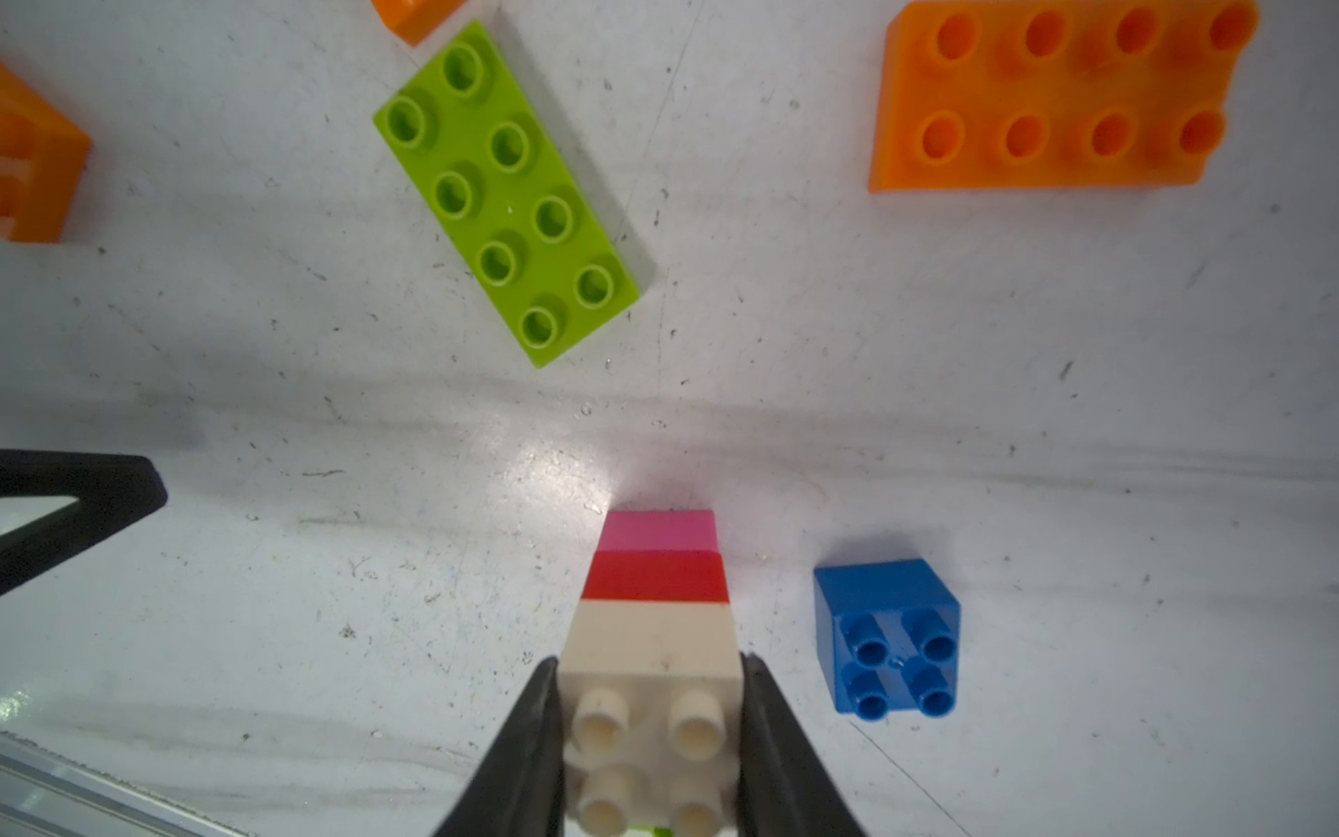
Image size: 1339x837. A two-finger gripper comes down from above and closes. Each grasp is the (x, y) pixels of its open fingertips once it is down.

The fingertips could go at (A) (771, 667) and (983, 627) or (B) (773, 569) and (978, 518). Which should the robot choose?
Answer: A

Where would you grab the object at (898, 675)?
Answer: [[778, 632], [976, 612]]

